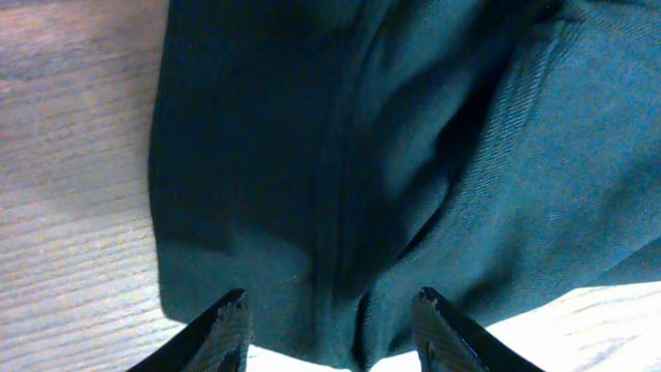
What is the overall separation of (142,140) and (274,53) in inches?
2.08

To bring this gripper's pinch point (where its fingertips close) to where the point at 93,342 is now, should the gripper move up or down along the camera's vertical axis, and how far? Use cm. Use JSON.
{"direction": "down", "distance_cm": 2.5}

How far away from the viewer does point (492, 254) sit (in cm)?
14.0

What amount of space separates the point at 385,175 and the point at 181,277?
0.279 feet

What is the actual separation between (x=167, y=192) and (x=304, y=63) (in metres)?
0.064

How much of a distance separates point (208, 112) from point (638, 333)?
22.2cm

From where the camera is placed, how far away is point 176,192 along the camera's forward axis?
4.57 inches

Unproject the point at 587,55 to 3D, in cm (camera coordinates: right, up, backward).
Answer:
(9.4, 4.8, -12.2)

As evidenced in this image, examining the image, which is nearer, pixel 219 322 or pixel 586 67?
pixel 219 322

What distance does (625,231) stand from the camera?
14.3 cm

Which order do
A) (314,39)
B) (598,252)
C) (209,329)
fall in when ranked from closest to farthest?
(209,329) < (314,39) < (598,252)

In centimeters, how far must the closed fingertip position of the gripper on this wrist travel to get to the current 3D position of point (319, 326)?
4.6

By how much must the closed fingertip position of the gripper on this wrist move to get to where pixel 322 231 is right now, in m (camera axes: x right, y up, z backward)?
(-0.003, 0.017, -0.031)

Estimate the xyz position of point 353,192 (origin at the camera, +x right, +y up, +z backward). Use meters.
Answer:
(0.008, -0.002, -0.125)

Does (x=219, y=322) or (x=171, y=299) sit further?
(x=171, y=299)

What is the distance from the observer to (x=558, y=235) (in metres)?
0.142

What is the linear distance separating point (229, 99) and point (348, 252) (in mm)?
70

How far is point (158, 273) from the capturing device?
12.3 cm

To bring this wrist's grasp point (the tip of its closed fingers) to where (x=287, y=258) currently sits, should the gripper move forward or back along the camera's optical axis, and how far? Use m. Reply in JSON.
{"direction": "forward", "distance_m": 0.032}

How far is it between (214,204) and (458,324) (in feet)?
0.285

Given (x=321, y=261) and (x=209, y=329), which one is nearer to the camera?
(x=209, y=329)

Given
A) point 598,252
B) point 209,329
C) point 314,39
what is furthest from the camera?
point 598,252

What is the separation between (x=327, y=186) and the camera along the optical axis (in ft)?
0.404

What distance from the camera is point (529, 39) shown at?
0.119 m

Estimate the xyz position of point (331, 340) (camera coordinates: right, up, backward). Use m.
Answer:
(-0.001, -0.063, -0.137)

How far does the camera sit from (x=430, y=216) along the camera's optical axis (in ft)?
0.423

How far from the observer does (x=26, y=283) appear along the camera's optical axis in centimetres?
11.7
